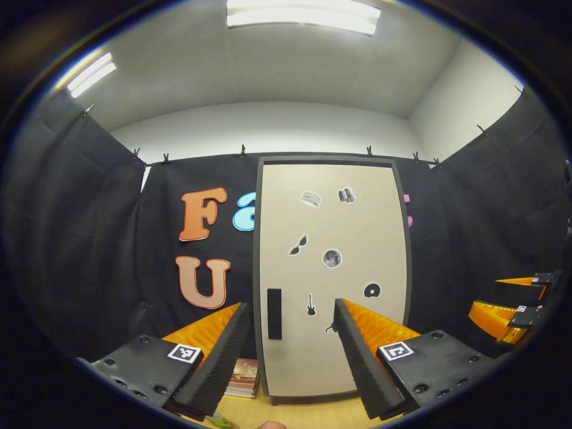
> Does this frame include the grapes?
nope
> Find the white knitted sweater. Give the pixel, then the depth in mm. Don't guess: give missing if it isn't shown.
missing
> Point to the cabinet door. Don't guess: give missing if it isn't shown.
(333, 273)
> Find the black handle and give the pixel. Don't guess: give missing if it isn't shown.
(274, 314)
